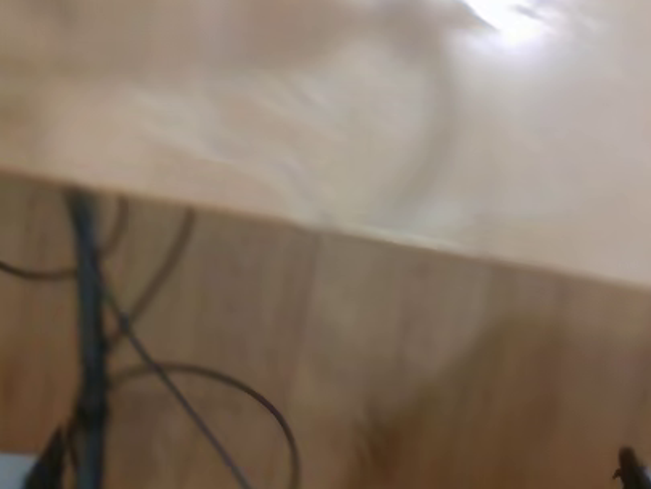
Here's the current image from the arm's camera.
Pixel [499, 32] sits 262 millimeters from the camera.
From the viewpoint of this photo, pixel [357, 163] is 271 millimeters away.
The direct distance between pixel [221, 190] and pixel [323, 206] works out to 29 millimeters.
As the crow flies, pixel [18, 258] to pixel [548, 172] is 755 millimeters.
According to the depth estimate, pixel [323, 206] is 273 millimeters from the camera.
